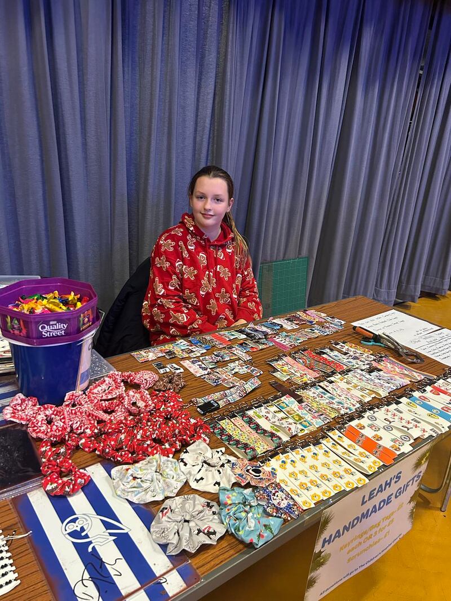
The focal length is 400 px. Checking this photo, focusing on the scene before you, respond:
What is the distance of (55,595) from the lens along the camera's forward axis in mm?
585

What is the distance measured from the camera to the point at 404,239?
12.4ft

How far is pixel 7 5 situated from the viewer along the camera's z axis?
1.60 m

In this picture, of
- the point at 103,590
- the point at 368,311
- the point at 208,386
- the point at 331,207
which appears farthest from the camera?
the point at 331,207

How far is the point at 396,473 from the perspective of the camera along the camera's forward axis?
3.14 feet

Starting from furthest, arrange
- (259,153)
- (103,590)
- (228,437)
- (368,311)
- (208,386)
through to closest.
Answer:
1. (259,153)
2. (368,311)
3. (208,386)
4. (228,437)
5. (103,590)

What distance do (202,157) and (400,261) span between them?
238 cm

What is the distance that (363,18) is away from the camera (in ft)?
9.11

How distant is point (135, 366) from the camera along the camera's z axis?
120 centimetres

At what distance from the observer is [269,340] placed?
56.7 inches

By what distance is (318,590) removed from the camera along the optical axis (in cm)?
99

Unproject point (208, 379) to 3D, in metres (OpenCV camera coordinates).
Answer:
(-0.05, 0.23, 1.16)

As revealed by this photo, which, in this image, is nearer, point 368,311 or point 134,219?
point 368,311

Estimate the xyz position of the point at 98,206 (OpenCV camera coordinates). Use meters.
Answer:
(-0.65, -0.49, 2.08)

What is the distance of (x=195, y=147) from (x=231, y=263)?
0.93 meters

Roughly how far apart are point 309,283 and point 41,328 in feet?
9.13

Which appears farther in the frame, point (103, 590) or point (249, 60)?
point (249, 60)

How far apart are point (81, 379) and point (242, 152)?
2.07 meters

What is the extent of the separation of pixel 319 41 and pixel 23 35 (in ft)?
6.05

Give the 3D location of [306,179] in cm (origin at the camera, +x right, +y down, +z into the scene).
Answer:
(60, -89, 296)

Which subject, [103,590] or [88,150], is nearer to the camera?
[103,590]

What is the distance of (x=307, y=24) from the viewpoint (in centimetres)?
258

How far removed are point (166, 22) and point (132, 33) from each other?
187mm
